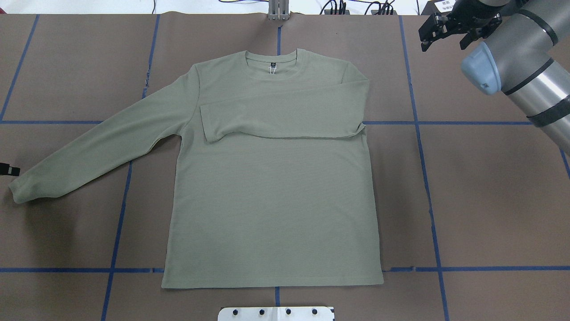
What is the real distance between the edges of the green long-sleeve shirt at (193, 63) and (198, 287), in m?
0.64
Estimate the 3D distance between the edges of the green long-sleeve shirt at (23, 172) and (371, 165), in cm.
93.1
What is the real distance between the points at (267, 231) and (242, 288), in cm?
14.5
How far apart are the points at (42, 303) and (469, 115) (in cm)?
121.0
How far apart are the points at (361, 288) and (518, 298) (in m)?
0.38
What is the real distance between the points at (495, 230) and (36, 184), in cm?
119.3
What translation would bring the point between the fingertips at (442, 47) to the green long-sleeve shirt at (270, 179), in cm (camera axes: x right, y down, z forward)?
-40.2, 31.1, 11.6
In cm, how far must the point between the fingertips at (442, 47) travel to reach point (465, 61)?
24.6
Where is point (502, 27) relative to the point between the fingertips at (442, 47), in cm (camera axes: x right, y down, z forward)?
-3.0, 5.9, -24.2
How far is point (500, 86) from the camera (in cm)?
49.1
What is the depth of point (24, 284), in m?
0.73
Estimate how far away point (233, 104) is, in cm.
91.1
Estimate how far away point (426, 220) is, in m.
0.80
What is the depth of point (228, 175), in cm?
84.0
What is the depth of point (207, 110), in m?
0.90
